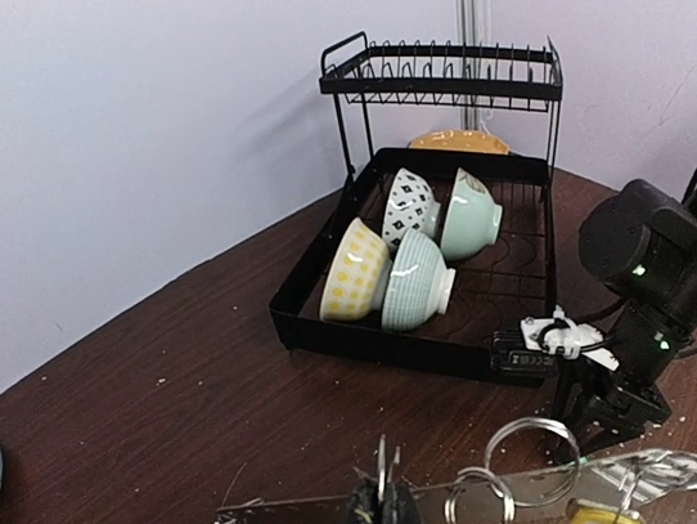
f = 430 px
Judging by depth only, is point 576,287 nearer to the viewer than point 408,260?

No

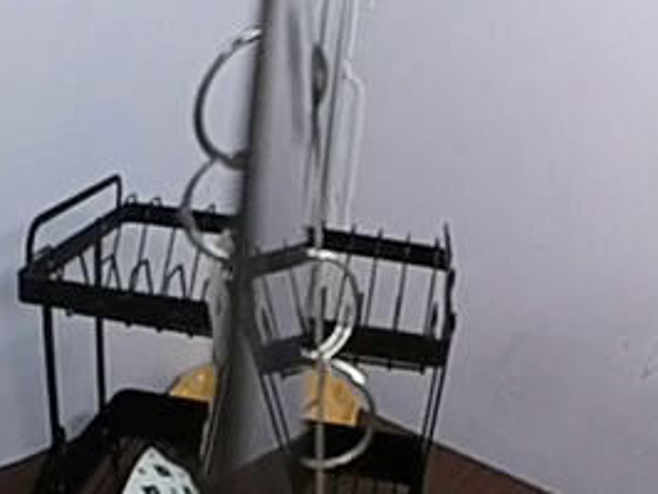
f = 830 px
Judging by depth only, is point 387,487 nearer to the viewer than point 352,114?

Yes

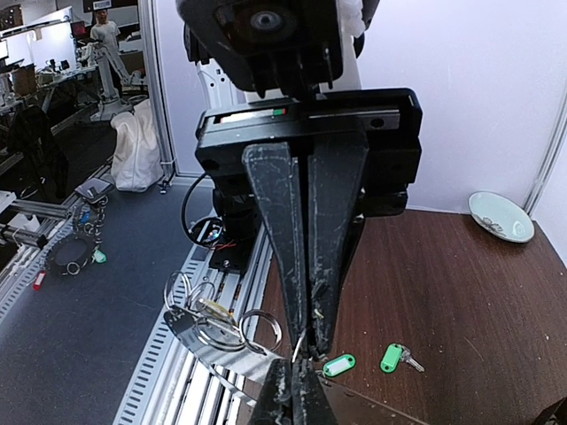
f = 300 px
Judging by depth only, is point 143,304 nearer to the viewer than point 85,251?

Yes

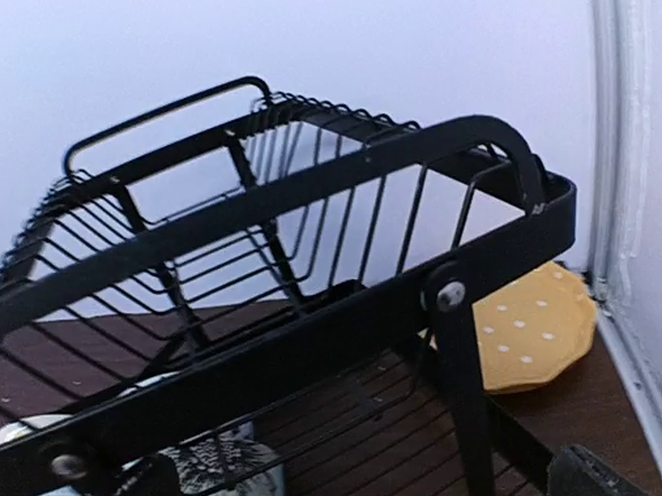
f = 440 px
Judging by depth only, is point 347,99 nearer to the viewer than point 152,491?

No

